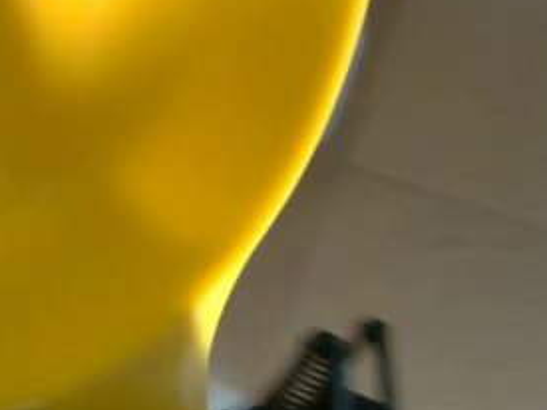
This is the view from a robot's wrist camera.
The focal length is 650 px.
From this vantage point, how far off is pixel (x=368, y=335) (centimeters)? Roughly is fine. 49
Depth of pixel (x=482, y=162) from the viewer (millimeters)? 901
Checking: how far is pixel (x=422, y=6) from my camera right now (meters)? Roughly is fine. 0.93
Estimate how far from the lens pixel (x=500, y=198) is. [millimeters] 894
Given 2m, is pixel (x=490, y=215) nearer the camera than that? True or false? true
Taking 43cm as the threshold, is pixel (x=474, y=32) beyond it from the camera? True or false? true
